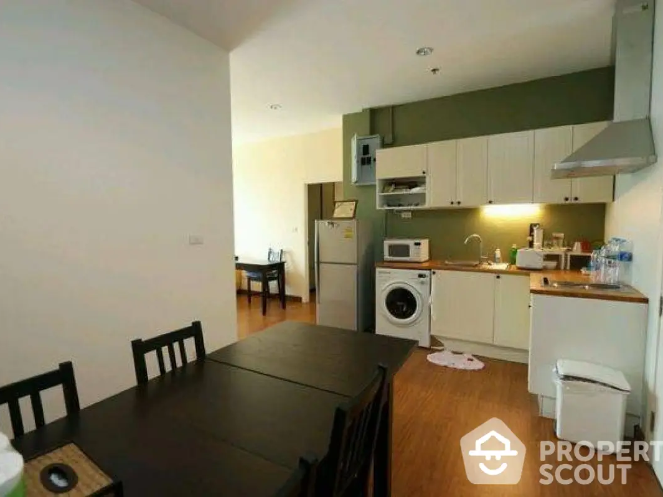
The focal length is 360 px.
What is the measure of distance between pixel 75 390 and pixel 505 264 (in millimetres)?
3703

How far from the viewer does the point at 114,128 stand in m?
2.22

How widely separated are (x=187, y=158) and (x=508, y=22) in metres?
2.56

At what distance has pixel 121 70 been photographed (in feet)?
7.35

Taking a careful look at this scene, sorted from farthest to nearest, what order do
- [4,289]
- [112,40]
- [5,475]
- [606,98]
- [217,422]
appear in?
[606,98] → [112,40] → [4,289] → [217,422] → [5,475]

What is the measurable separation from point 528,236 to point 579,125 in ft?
3.65

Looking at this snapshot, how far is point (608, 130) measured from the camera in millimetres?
2349

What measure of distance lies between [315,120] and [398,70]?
1.84 m

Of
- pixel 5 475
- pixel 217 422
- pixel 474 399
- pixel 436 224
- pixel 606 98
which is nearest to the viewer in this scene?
pixel 5 475

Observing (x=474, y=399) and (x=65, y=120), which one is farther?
(x=474, y=399)

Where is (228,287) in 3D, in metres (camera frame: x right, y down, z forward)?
(-0.89, 0.34, 3.07)

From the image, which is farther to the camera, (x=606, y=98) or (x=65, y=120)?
(x=606, y=98)

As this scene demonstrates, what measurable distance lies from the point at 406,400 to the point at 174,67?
3017 mm

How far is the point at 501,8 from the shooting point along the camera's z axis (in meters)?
2.45

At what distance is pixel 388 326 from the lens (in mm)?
3964

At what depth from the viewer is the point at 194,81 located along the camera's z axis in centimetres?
271

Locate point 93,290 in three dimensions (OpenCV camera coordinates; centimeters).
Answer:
(-145, 25, 214)

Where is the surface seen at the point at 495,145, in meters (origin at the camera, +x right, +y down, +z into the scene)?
(1.63, -1.02, 3.61)

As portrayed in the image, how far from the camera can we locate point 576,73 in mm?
3490

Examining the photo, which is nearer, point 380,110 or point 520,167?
point 520,167

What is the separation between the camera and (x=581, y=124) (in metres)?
3.38

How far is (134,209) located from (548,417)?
317cm

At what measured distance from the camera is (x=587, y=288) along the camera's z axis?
252 cm
